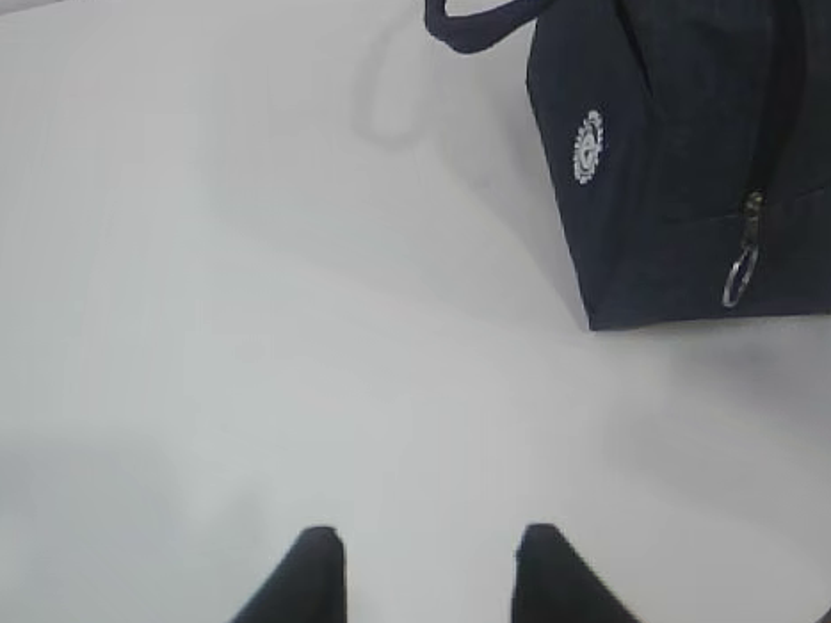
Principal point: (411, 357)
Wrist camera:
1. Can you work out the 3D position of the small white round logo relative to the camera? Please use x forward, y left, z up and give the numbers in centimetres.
(42.2, -8.7, 10.6)
